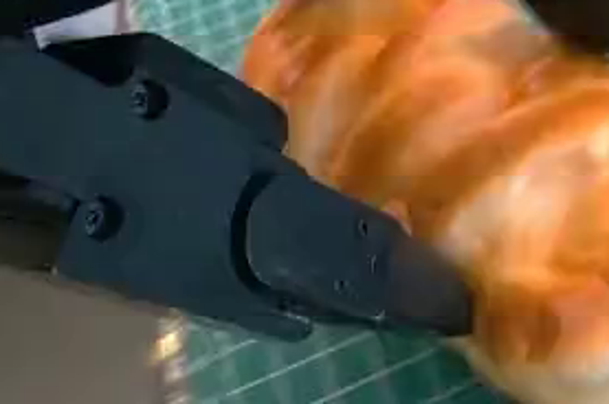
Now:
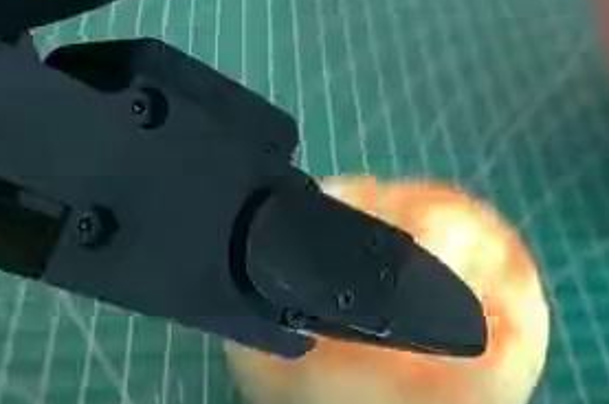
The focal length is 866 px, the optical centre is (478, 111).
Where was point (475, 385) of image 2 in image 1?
out of view
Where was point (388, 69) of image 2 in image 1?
out of view
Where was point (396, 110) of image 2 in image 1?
out of view
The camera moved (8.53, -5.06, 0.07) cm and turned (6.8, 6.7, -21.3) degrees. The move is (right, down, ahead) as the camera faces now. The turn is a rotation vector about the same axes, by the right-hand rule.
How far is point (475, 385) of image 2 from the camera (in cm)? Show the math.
In image 1: out of view, so can't triangulate
Depth ≈ 18.6 cm
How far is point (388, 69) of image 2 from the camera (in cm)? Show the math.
In image 1: out of view, so can't triangulate
Depth ≈ 32.6 cm
